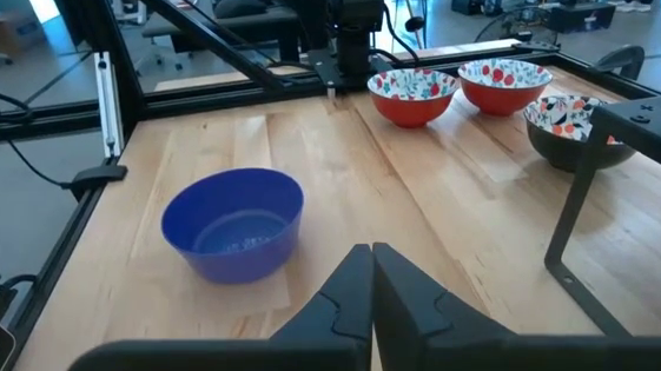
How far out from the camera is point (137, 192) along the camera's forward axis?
42.8 centimetres

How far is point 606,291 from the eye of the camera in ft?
0.91

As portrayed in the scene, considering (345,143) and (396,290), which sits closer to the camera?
(396,290)

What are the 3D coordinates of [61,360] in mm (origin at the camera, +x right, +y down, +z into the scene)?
(-184, 121, 260)

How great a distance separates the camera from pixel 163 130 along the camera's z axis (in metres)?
0.56

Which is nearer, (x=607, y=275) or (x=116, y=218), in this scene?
(x=607, y=275)

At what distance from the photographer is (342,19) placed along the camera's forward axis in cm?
57.0

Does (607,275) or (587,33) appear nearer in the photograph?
(607,275)

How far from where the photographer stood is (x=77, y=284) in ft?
1.04

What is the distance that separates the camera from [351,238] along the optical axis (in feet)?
1.13

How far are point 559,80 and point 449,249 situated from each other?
46.2cm

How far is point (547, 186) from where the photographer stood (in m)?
0.39

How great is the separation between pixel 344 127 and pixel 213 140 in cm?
17.8

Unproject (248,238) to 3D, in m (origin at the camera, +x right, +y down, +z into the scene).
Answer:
(-0.076, 0.049, 0.354)

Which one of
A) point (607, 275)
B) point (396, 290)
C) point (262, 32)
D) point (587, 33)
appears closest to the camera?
point (396, 290)

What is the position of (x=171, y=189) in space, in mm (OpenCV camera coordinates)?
(-178, 4, 430)

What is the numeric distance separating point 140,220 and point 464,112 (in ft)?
1.43

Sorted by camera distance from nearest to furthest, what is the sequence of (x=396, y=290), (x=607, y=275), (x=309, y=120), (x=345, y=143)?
(x=396, y=290) < (x=607, y=275) < (x=345, y=143) < (x=309, y=120)

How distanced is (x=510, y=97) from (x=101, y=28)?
0.55 m

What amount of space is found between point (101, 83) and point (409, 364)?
1.916 feet

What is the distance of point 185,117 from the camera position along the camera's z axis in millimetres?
592

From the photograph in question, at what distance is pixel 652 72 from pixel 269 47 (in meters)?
3.20

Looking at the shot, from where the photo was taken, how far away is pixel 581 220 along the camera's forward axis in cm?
34.4
